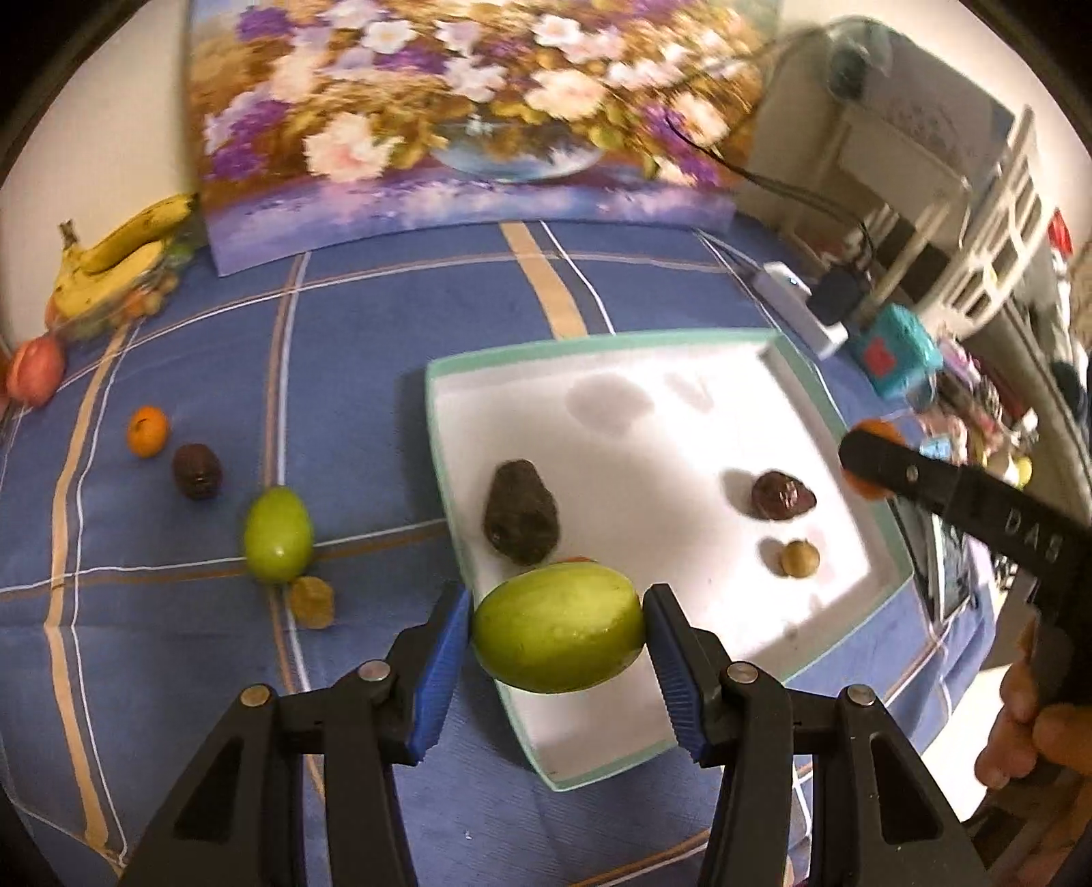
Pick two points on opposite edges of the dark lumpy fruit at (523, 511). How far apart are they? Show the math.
Real span ~ 3.7 cm
Endpoints: (483, 532), (553, 497)
Span in the image = sqrt((553 - 483)**2 + (532 - 497)**2) = 78 px
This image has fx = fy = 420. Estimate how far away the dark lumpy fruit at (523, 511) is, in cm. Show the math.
Depth = focal length * real span / span in the image = 420 * 3.7 / 78 = 19.9 cm
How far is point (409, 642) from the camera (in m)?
0.09
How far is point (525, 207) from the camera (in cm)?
34.9
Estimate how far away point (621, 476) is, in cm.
24.3
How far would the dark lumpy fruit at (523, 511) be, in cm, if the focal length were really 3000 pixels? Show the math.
Depth = focal length * real span / span in the image = 3000 * 3.7 / 78 = 142.3 cm
